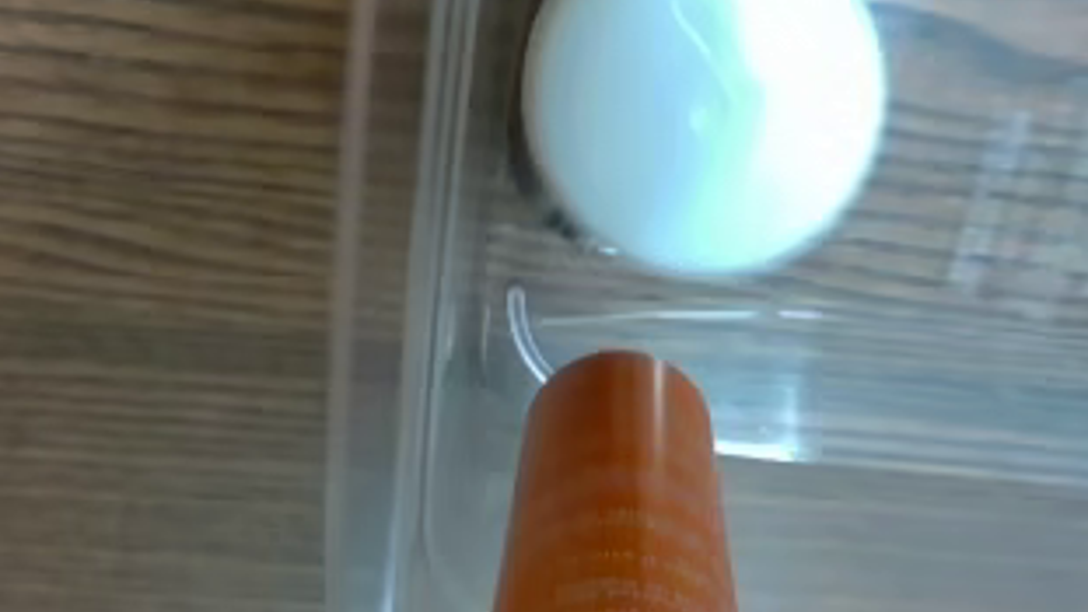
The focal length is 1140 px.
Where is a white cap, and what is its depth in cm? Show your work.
Position in the image: (704, 75)
Opposite edges: (523, 90), (883, 90)
Size in pixels = 883 - 523 = 360 px
Actual size ~ 3.2 cm
Depth = focal length * actual size / size in pixels = 1140 * 3.2 / 360 = 10.1 cm
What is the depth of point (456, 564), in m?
0.237
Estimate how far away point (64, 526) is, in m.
0.228
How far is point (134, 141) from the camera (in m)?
0.198
